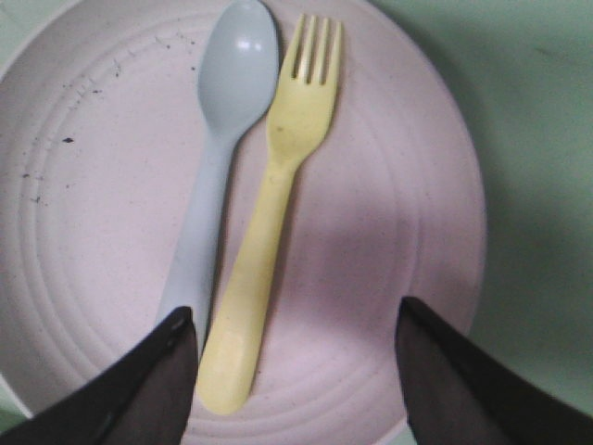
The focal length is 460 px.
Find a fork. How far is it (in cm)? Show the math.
Position in the image: (301, 110)
Edges: (214, 411), (328, 19)
Span in pixels = √((328 - 214)² + (411 - 19)²) = 408 px
True span ≈ 15.6 cm
Distance from the camera = focal length · true span / span in pixels = 460 · 15.6 / 408 = 17.6 cm
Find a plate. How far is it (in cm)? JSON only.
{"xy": [102, 127], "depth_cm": 19.3}
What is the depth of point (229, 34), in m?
0.18
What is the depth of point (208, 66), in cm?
18.2
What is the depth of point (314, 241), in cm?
18.2
